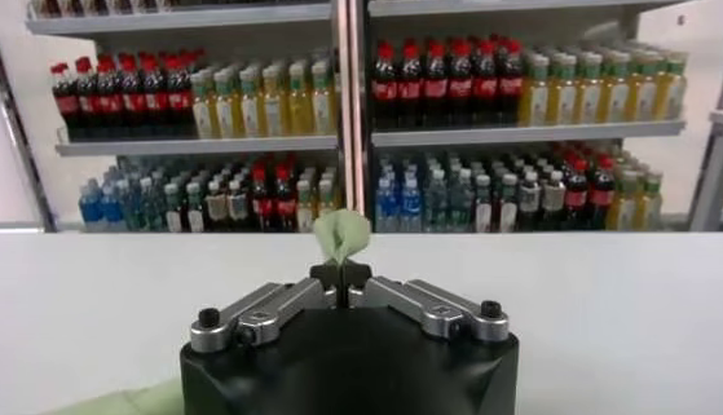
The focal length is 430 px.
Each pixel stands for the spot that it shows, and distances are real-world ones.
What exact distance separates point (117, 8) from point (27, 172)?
0.561 meters

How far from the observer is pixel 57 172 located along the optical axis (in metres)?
1.398

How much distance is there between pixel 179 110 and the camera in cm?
129.4

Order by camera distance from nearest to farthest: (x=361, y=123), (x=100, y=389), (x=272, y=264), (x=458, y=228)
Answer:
(x=100, y=389) → (x=272, y=264) → (x=361, y=123) → (x=458, y=228)

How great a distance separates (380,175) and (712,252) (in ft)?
3.540

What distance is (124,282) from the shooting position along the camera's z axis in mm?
405

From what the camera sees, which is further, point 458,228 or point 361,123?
point 458,228

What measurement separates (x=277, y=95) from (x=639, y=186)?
110.8 centimetres

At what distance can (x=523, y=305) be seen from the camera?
1.166ft

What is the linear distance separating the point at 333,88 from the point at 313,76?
0.217 ft

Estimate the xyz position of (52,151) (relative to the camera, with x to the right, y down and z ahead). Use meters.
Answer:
(-1.022, -0.184, 1.381)

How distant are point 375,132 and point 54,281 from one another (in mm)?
952

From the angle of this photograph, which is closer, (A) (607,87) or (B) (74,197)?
(A) (607,87)

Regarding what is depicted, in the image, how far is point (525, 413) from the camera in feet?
0.846

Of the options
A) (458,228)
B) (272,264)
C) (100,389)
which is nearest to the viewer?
(100,389)

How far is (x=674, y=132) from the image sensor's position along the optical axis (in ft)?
4.030

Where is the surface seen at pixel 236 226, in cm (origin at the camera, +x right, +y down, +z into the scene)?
(-41.2, 6.3, 139.6)

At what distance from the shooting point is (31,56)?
4.183 ft

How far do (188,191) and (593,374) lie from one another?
1313 millimetres

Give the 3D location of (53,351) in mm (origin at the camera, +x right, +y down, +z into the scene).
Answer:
(-234, 109, 318)

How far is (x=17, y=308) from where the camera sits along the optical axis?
1.212 ft

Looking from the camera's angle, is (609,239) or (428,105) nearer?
(609,239)

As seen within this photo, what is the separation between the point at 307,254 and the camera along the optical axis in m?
0.444
